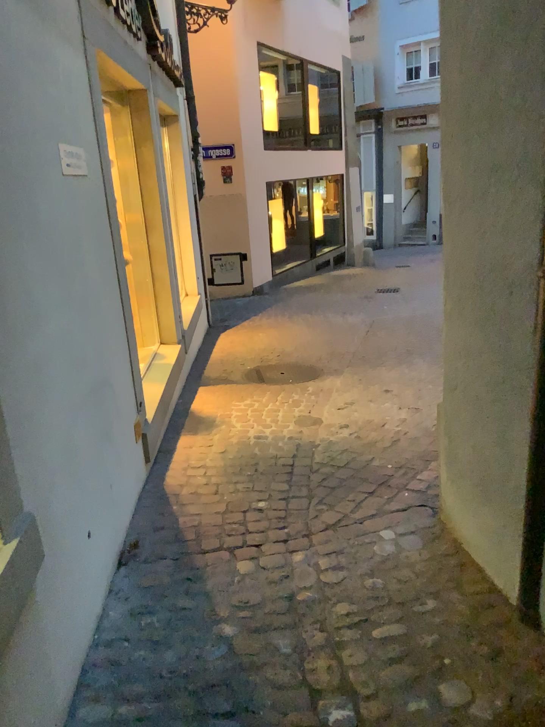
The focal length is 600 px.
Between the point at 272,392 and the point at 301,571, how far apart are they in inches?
94.8

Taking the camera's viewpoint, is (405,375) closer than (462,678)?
No

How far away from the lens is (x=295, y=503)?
2912 millimetres

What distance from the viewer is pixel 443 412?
8.12 ft

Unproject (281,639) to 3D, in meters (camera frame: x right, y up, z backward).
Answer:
(0.03, -0.93, -1.97)

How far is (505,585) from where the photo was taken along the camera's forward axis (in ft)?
6.64

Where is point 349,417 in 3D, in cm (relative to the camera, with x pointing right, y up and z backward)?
(51, -41, -397)

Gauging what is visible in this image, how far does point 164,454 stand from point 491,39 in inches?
105

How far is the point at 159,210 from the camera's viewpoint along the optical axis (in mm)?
4711

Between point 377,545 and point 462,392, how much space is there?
28.7 inches

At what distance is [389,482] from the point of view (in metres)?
2.98

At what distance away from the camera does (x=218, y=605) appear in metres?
2.15

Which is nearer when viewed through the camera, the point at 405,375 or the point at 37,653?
the point at 37,653

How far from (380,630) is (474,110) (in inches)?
66.0

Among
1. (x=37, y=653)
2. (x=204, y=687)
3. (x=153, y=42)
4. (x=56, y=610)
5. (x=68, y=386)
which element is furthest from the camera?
(x=153, y=42)

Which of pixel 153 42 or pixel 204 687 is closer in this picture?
pixel 204 687

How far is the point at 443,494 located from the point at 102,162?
2139mm

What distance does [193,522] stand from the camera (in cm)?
277

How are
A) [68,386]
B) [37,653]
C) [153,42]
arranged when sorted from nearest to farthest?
[37,653], [68,386], [153,42]

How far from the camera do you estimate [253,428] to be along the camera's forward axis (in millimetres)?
3932

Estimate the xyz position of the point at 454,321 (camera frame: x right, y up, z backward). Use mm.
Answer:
(683, 129, -2248)

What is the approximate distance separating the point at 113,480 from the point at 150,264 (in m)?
2.41

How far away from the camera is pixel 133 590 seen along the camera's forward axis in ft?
7.36
